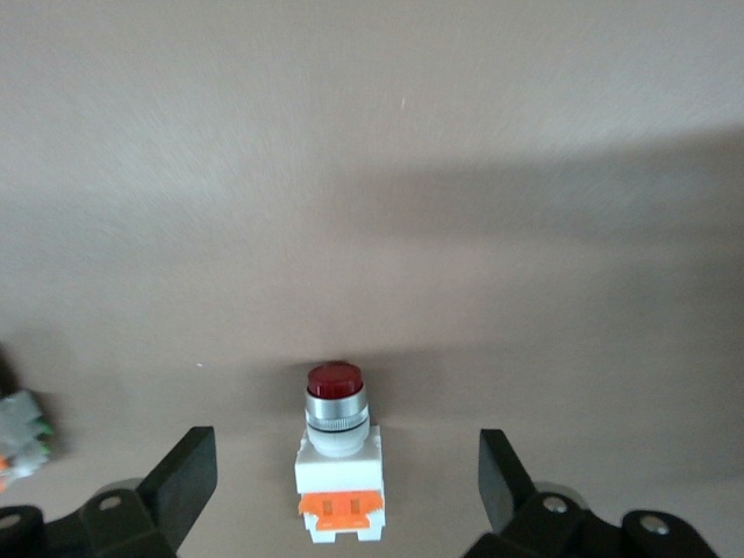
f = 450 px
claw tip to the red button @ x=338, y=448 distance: 24 millimeters
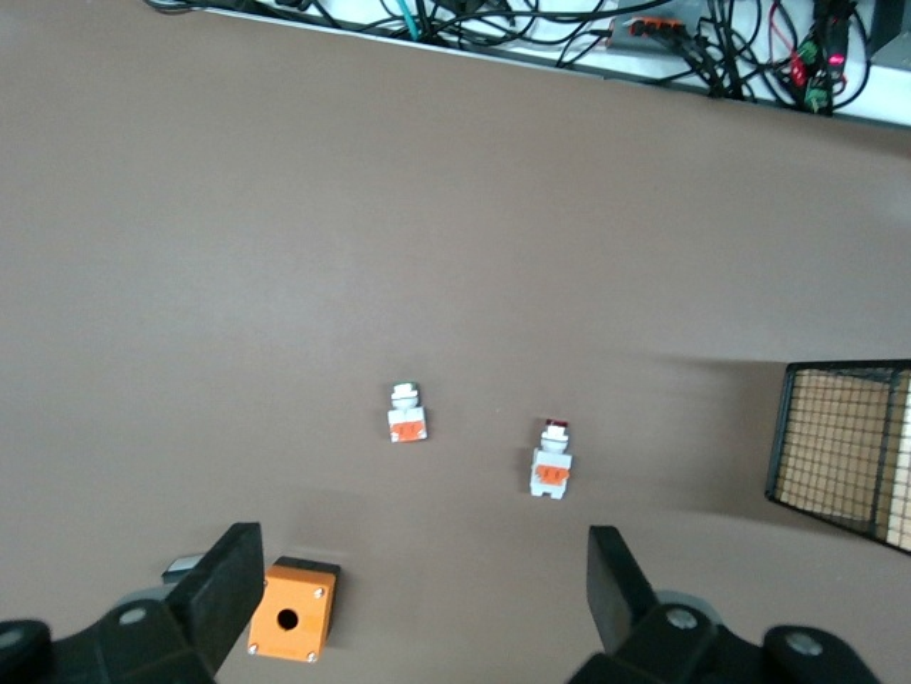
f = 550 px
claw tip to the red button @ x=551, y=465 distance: 442 millimeters
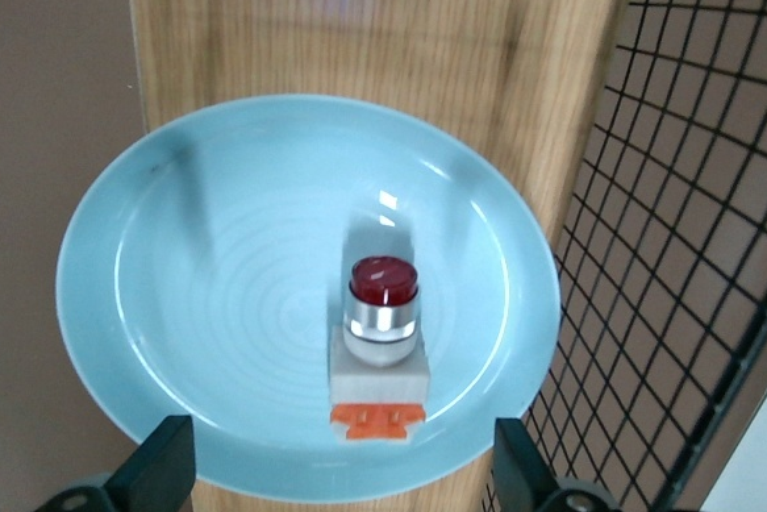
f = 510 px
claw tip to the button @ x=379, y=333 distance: 39 millimeters
